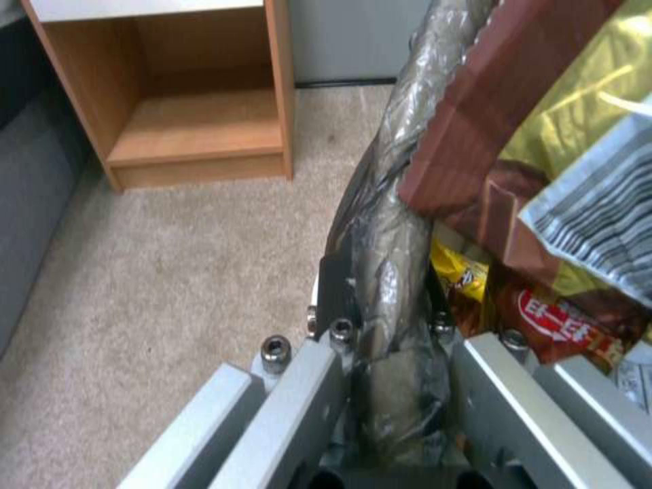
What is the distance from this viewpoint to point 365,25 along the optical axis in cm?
86.4

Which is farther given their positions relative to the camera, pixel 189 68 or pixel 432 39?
pixel 189 68

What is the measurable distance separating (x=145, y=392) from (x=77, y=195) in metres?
0.445

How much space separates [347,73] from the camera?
93.4cm

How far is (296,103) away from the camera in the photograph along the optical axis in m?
0.910

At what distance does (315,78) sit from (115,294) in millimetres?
645

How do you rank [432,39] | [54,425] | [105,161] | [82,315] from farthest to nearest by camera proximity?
1. [105,161]
2. [82,315]
3. [54,425]
4. [432,39]

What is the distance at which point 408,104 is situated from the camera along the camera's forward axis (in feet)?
0.388

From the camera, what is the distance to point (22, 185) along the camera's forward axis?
588 millimetres

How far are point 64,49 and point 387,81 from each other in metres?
0.738

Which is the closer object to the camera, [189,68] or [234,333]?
[234,333]

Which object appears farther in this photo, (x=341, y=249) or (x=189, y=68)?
(x=189, y=68)

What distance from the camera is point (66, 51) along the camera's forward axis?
23.14 inches

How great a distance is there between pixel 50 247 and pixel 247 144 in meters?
0.410

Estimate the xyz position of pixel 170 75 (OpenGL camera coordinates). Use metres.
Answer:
(-0.402, 0.341, -0.873)

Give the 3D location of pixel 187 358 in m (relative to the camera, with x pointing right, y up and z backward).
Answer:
(-0.212, -0.127, -0.519)

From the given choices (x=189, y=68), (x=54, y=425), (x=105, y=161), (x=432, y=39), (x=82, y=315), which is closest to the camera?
(x=432, y=39)

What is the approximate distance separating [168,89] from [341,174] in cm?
46.9

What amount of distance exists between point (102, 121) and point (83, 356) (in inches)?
14.25

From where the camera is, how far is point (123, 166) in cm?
70.1

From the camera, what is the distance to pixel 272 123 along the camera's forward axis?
2.433ft

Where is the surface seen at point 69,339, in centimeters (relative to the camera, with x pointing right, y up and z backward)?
(-41.3, -10.9, -54.1)

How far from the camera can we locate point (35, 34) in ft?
1.938
